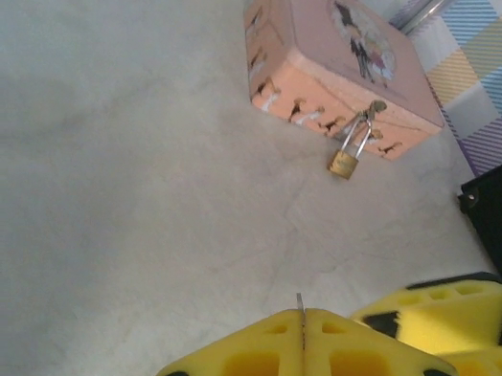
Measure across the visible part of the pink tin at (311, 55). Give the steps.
True span ≈ 28.3 cm
Endpoints: (245, 13), (434, 134)
Span in the image = √((434 − 245)² + (134 − 13)²) = 224 px
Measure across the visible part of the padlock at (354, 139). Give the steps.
True span ≈ 8.0 cm
Endpoints: (337, 175), (368, 112)
Span in the image = √((368 − 337)² + (175 − 112)²) = 70 px
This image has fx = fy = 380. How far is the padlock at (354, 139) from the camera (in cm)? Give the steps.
Distance from the camera = focal length × true span ÷ span in the image = 380 × 8.0 ÷ 70 = 43.4 cm
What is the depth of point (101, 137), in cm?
28.1
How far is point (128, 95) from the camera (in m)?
0.31
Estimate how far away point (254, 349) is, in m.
0.07
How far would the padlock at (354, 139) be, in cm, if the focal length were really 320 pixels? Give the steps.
Distance from the camera = focal length × true span ÷ span in the image = 320 × 8.0 ÷ 70 = 36.6 cm
